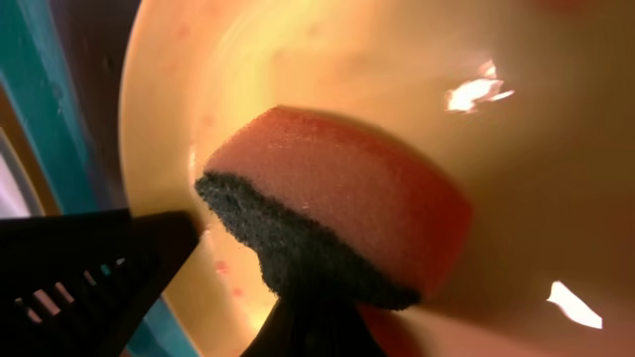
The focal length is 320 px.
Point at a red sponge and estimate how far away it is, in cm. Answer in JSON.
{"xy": [342, 175], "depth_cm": 7.8}
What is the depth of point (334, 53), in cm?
7.6
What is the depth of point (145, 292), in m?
0.11
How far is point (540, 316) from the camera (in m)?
0.07
